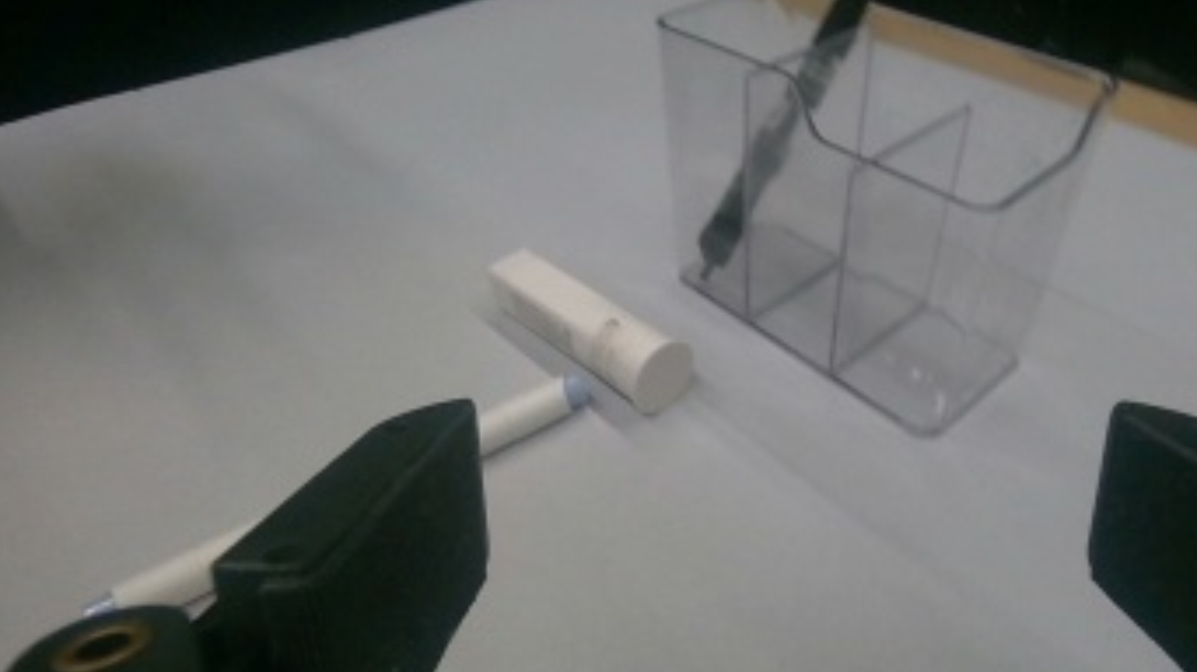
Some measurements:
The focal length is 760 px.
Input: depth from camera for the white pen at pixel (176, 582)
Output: Roughly 203 millimeters.
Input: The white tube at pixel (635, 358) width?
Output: 24 millimeters
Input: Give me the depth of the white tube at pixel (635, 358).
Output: Maybe 243 millimeters.
